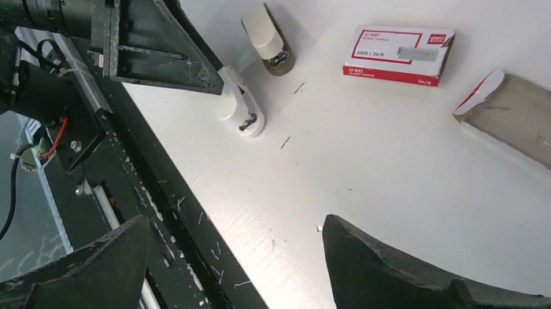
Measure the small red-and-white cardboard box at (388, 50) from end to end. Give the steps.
Physical span ≈ 6.5 cm
Opposite edges: (351, 46), (446, 58)
Span in pixels = √((446 - 351)² + (58 - 46)²) = 96 px
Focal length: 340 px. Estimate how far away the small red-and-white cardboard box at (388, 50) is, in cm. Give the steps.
Depth = focal length × physical span / span in pixels = 340 × 6.5 / 96 = 23.0 cm
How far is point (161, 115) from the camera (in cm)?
36.3
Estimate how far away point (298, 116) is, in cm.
28.4
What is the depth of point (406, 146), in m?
0.238
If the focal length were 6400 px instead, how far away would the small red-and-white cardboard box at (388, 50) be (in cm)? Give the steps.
Depth = focal length × physical span / span in pixels = 6400 × 6.5 / 96 = 433.3 cm
